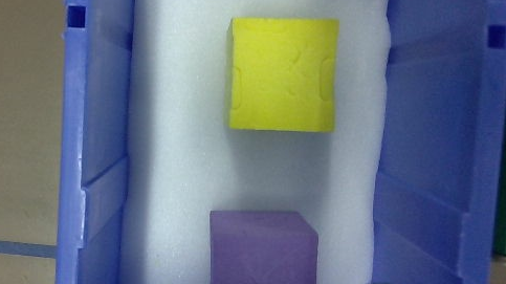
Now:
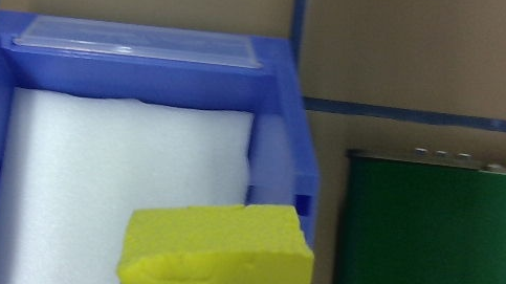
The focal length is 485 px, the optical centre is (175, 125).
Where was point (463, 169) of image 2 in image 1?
out of view
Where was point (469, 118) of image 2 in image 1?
out of view
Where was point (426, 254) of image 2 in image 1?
out of view
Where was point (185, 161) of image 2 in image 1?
hidden
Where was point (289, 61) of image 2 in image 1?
out of view
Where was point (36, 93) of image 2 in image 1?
out of view
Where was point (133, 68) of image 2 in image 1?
out of view
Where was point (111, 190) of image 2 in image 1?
hidden
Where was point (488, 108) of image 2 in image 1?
out of view
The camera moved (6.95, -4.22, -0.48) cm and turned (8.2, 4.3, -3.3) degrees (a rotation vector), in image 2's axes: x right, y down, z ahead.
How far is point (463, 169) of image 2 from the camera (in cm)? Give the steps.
In image 1: out of view, so can't triangulate
Depth by eye ~ 30.6 cm
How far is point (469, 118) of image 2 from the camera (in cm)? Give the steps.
In image 1: out of view, so can't triangulate
Depth by eye ~ 38.1 cm
